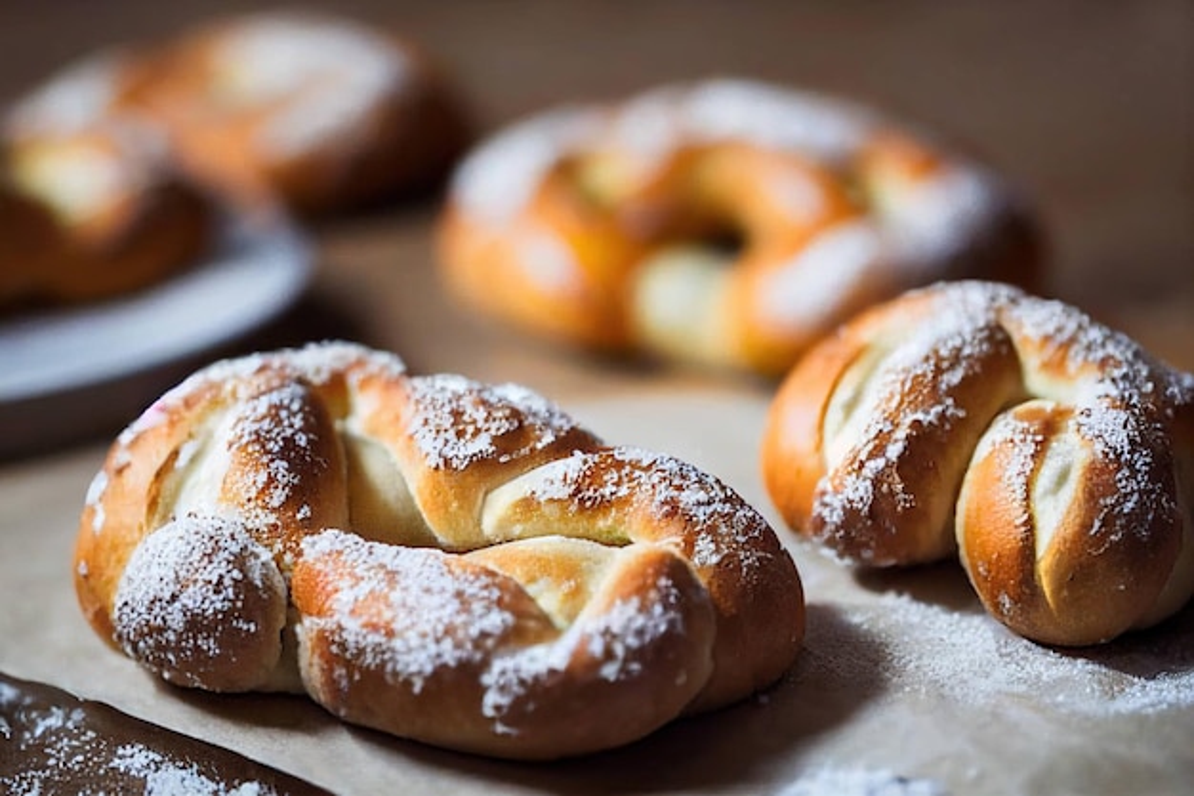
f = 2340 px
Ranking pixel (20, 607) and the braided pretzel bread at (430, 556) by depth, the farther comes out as pixel (20, 607).
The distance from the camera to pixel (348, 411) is 44 centimetres.
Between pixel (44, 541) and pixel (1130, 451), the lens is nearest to pixel (1130, 451).
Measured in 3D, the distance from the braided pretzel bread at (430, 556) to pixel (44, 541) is 13 centimetres.
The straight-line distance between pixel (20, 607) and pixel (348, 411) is 8 centimetres.
